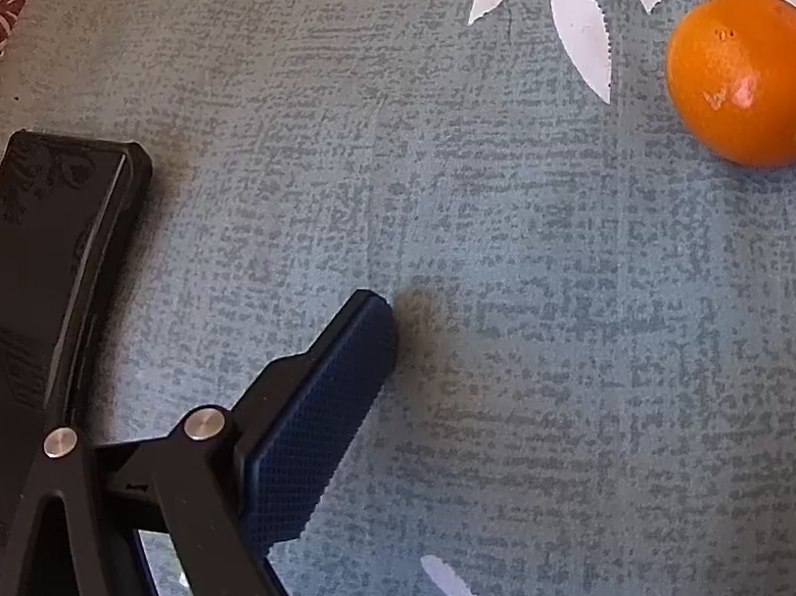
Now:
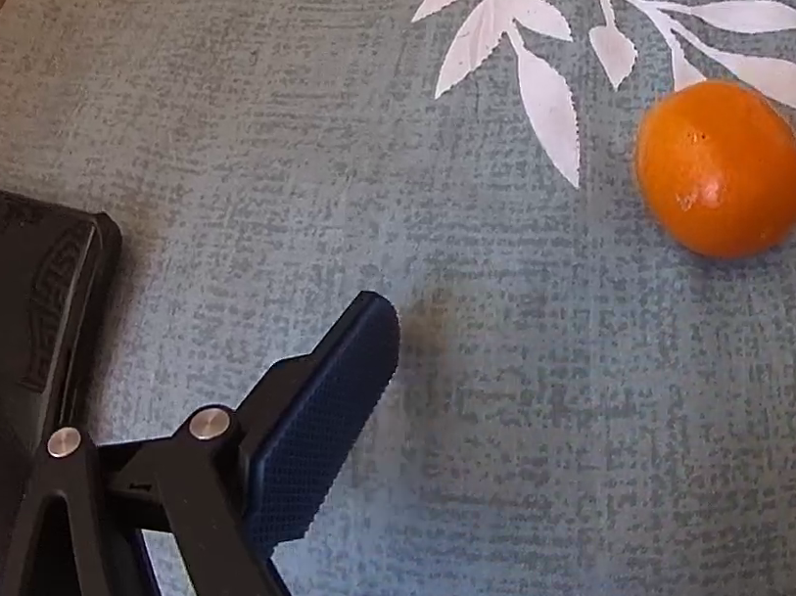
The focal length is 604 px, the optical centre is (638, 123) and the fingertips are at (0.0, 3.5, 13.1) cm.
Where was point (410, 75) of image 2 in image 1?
[445, 6]
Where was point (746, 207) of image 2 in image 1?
[779, 108]
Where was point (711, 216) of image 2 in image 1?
[742, 116]
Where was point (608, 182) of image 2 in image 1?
[640, 97]
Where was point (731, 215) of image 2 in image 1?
[763, 116]
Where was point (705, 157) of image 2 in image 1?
[734, 54]
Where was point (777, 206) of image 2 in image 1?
out of view
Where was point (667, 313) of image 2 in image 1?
[699, 224]
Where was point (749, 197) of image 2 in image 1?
[781, 98]
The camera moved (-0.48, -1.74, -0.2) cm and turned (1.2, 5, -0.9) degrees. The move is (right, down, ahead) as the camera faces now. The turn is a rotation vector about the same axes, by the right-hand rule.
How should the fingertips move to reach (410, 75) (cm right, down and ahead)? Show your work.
Match in image 1: (445, 6)
Lens distortion: small
Without the rotation = (445, 6) rotated by (-1.2, -5, 0.9) degrees = (388, 12)
Disparity in y = 12 − 75 = -63 px
Pixels from centre = 12 − 123 = -111 px
Depth = (focal length × move down − pixels from centre × move ahead) / disparity = (604 × (-1.74) − (-111) × (-0.2)) / (-63) = (-1050.96 − 22.2) / (-63) = -1073.16 / (-63) = 17.0 cm
Right of the camera ≈ -6.7 cm
Down from the camera ≈ -1.4 cm
Offset = (right, down, depth) − fingertips = (-6.7, -1.4, 17.0) − (0.0, 3.5, 13.1) = (-6.7, -4.9, 3.9) cm
Would closing now pinch that exact spot? no
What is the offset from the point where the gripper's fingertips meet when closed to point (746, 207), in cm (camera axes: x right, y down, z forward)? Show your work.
Match in image 1: (779, 108)
Lens distortion: small
Without the rotation = (779, 108) rotated by (-1.2, -5, 0.9) degrees = (724, 123)
Disparity in y = 123 − 207 = -84 px
Pixels from centre = 123 − 123 = 0 px
Depth = (focal length × move down − pixels from centre × move ahead) / disparity = (604 × (-1.74) − 0 × (-0.2)) / (-84) = (-1050.96 − 0) / (-84) = -1050.96 / (-84) = 12.5 cm
Right of the camera = (x − centre x) × depth / focal length = (746 − 638) × 12.5 / 604 = 2.2 cm
Down from the camera = (y − centre y) × depth / focal length = (207 − 123) × 12.5 / 604 = 1.7 cm
Offset = (right, down, depth) − fingertips = (2.2, 1.7, 12.5) − (0.0, 3.5, 13.1) = (2.2, -1.8, -0.6) cm
Would closing now pinch that exact spot? maybe
